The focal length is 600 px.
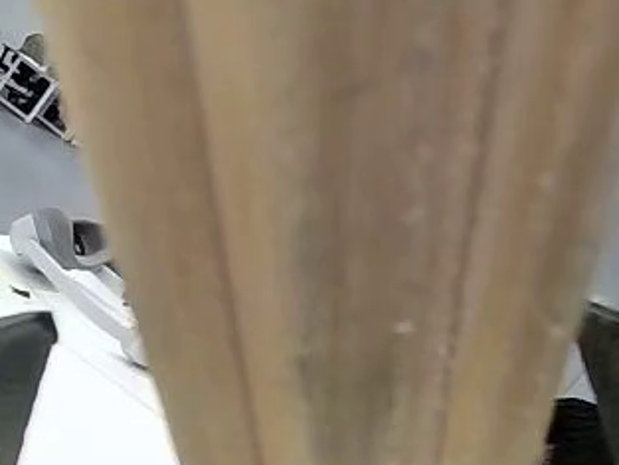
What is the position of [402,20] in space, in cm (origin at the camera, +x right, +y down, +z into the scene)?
(0.8, -1.8, 5.4)

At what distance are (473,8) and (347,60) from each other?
1.2cm

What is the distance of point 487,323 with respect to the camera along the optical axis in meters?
0.062

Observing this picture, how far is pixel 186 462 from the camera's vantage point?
7.6 cm

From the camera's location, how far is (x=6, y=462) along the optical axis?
77 mm

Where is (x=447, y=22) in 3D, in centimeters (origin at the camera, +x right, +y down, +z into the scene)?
(1.2, -1.8, 5.5)

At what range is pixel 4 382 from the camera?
0.256 feet

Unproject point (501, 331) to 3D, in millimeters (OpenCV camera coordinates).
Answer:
(20, 10, 63)

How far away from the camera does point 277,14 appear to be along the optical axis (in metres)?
0.050

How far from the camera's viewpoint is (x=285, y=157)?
0.171 ft

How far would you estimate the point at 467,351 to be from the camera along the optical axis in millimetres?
63

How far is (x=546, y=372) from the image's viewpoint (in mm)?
66

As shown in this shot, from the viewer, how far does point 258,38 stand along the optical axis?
1.95 inches

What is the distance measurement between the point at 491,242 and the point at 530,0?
2.1cm
